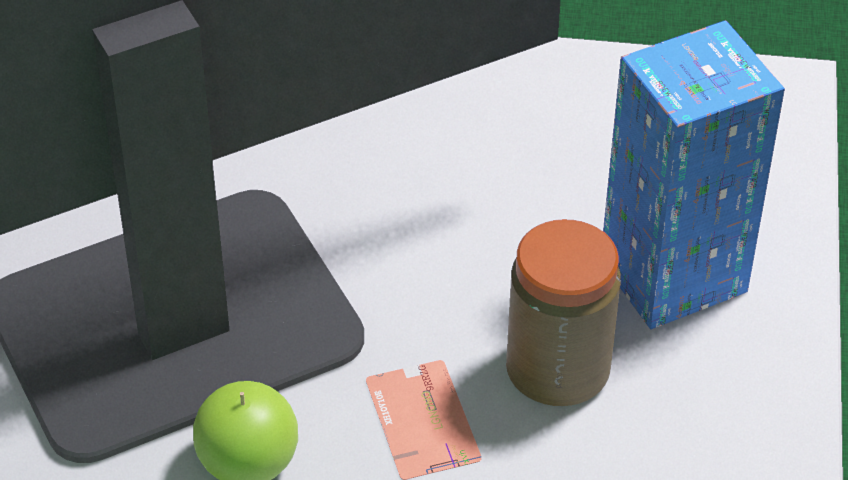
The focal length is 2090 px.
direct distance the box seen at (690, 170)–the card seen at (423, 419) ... 0.24 metres
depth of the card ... 1.35 metres
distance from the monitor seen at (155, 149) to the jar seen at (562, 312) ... 0.27 metres
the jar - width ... 0.07 metres
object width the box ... 0.10 metres
